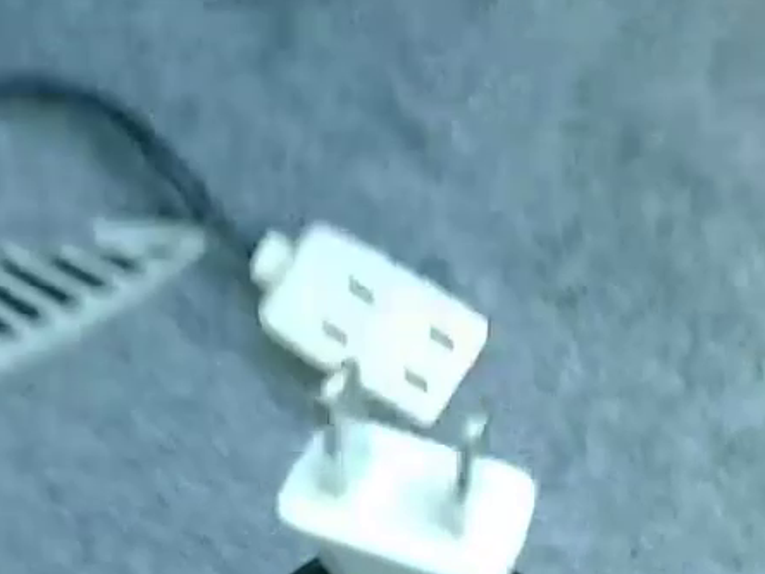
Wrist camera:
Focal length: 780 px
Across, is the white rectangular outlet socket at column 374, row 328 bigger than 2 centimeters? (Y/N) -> Y
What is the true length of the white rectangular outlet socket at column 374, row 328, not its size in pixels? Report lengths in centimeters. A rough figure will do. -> 6
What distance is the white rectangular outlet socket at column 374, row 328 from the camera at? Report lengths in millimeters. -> 185
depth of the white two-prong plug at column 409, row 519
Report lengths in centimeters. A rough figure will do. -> 10
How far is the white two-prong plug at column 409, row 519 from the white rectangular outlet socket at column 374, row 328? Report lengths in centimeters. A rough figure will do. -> 9
